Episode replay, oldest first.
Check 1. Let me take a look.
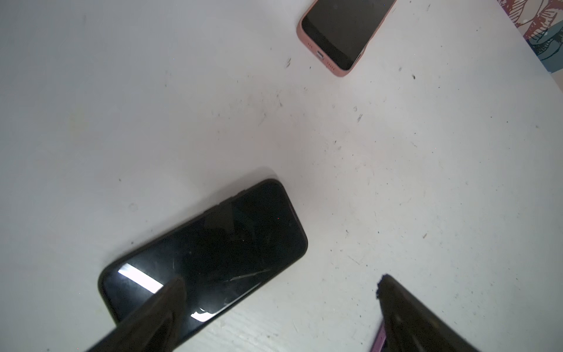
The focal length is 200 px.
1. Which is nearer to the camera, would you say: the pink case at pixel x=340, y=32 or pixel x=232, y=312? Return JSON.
{"estimate": "pixel x=232, y=312"}
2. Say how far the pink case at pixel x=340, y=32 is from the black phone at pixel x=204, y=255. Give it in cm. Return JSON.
{"estimate_cm": 25.0}
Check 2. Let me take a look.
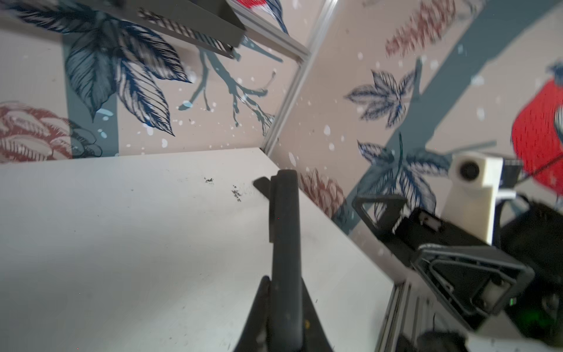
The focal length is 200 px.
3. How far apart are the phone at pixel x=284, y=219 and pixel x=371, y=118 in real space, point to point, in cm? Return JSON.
{"estimate_cm": 67.3}
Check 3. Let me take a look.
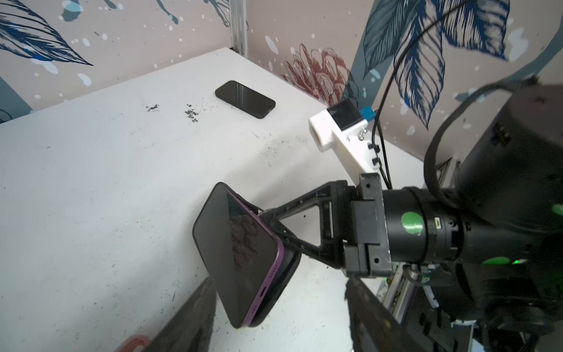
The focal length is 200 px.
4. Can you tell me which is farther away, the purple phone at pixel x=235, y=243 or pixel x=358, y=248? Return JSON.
{"estimate": "purple phone at pixel x=235, y=243"}
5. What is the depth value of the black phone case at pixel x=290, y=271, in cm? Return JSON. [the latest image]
{"estimate_cm": 17.0}
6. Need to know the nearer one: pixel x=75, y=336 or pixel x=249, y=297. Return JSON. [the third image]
{"estimate": "pixel x=249, y=297"}
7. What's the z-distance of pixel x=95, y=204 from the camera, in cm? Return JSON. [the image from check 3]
{"estimate_cm": 31.7}
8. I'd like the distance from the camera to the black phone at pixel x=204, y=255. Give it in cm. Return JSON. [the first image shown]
{"estimate_cm": 15.8}
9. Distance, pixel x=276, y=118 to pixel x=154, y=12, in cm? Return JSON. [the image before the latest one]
{"estimate_cm": 62.8}
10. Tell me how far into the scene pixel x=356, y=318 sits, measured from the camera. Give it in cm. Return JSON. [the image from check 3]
{"estimate_cm": 8.2}
